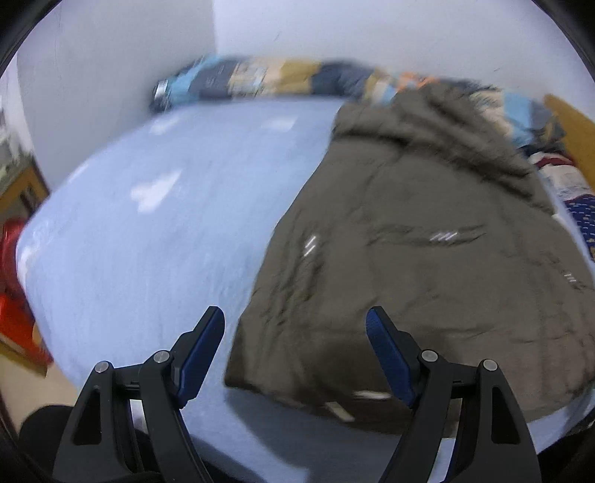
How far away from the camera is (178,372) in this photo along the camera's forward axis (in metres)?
0.061

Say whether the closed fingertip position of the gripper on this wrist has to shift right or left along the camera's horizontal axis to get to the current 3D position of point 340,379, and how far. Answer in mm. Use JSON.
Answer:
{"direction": "right", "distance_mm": 24}

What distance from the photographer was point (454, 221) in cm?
19.0

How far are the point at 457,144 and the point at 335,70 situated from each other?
0.509m

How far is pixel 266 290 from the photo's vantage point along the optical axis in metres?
0.138

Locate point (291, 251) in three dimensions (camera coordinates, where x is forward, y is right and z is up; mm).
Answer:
(160, -3, -2)

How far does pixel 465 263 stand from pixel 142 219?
1.194 ft

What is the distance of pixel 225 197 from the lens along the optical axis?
262 mm

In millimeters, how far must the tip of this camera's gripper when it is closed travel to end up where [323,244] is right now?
60

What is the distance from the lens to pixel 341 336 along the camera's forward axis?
12.6cm

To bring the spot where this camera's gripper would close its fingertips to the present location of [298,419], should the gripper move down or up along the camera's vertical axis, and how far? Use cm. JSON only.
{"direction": "down", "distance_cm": 7.7}

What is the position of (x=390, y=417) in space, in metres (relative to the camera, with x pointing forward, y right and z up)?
(0.096, 0.054, -0.097)

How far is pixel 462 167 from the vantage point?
0.262 meters

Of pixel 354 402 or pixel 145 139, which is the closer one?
pixel 354 402

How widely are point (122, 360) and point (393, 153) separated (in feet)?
1.262

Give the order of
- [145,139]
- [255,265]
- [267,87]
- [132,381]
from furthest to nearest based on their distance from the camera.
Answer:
[267,87], [145,139], [255,265], [132,381]

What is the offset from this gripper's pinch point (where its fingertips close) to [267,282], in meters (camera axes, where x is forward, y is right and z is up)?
(0.011, -0.018, 0.013)

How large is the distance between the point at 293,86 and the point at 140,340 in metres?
0.738

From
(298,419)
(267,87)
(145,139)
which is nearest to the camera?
(298,419)

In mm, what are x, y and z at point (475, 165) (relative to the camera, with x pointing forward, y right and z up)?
(251, 274, 126)

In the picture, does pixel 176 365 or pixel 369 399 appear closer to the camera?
pixel 176 365

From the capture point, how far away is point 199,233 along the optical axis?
0.734 feet

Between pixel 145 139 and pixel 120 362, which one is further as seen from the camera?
pixel 145 139

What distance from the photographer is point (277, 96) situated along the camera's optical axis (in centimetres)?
61.4

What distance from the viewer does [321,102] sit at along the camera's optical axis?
0.581m

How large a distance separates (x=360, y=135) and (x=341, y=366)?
0.304 metres

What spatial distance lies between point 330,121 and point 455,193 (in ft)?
1.101
